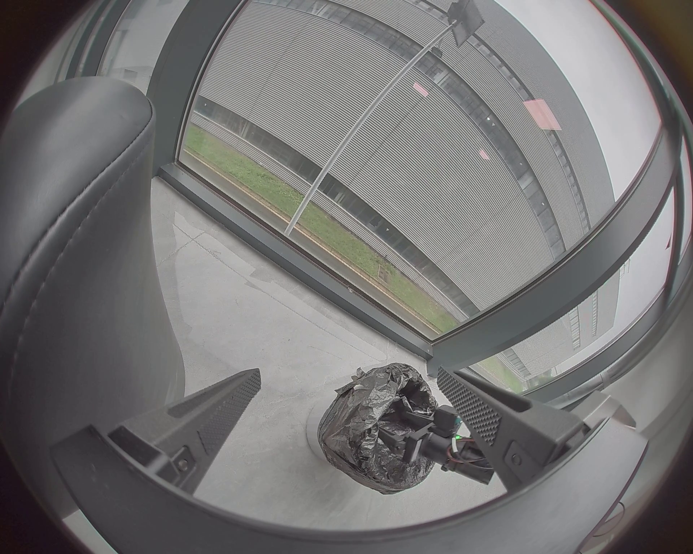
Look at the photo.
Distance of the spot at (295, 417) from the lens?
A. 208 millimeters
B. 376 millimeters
B. 376 millimeters
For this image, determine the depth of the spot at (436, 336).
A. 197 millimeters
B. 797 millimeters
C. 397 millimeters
B. 797 millimeters
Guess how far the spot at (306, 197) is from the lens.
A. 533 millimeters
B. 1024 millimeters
A. 533 millimeters
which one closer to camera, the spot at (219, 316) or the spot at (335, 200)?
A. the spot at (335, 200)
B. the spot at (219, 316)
B. the spot at (219, 316)
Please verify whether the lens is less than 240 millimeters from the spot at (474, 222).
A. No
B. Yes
A. No
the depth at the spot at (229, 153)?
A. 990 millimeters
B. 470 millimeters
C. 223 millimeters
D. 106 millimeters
B. 470 millimeters
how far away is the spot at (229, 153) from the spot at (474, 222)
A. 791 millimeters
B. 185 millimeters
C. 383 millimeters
A. 791 millimeters
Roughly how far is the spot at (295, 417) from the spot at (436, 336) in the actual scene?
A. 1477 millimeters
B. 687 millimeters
B. 687 millimeters
